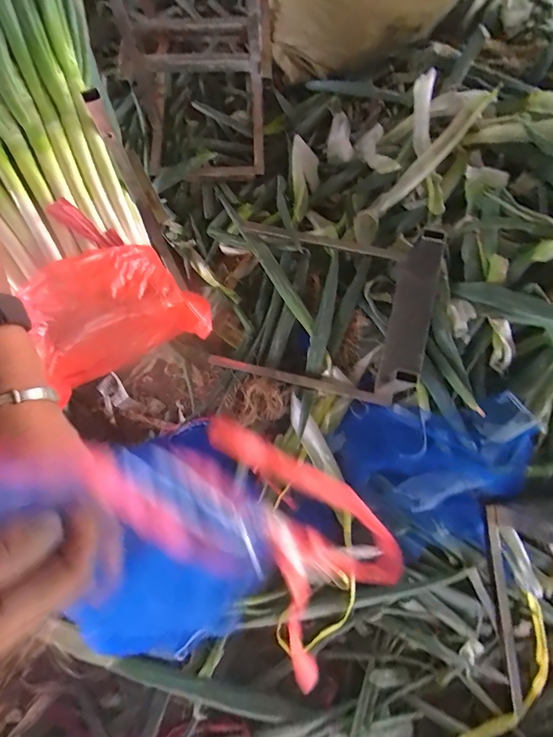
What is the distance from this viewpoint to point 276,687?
677 mm

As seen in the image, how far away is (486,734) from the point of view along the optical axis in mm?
689

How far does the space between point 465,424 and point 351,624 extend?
1.398ft

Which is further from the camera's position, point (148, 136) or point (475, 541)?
point (148, 136)

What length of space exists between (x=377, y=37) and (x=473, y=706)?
1.493 meters

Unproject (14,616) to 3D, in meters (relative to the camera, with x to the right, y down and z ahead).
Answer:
(-0.129, 0.122, 0.189)

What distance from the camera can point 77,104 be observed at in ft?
1.886

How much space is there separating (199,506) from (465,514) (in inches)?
28.10

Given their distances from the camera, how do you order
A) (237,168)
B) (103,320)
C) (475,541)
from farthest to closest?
(237,168) > (475,541) > (103,320)

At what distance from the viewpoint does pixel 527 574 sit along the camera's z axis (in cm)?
71.8

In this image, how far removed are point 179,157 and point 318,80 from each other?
449 millimetres

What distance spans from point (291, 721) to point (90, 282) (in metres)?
0.775

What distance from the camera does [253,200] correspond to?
3.263 ft

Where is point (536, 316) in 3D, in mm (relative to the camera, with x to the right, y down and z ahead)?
(453, -90, 670)

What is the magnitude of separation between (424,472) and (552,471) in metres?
0.238

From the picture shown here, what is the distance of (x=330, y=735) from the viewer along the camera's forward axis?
25.35 inches

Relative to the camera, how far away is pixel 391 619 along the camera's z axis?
700mm

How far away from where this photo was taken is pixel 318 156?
1.000 meters

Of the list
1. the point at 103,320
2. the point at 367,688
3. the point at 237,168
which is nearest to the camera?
the point at 103,320

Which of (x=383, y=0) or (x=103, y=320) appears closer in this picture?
(x=103, y=320)

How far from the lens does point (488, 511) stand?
2.414 feet

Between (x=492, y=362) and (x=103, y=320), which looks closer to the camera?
(x=103, y=320)

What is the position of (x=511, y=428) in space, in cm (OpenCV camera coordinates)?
(43.3, 11.1, 70.8)
